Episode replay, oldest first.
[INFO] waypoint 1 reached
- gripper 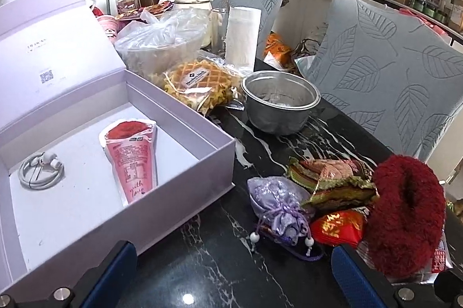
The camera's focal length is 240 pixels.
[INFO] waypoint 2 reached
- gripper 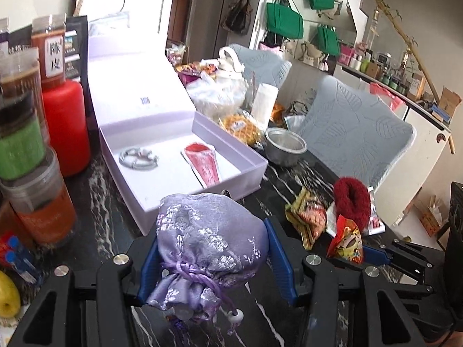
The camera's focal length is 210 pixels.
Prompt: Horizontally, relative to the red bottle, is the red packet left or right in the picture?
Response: right

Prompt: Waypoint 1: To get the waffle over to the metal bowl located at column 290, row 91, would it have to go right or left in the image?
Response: right

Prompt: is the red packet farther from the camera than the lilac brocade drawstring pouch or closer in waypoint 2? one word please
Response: farther

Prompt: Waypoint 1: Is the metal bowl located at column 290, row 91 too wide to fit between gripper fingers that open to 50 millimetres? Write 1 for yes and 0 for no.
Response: 1

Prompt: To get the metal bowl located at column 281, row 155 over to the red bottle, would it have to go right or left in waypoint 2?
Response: left

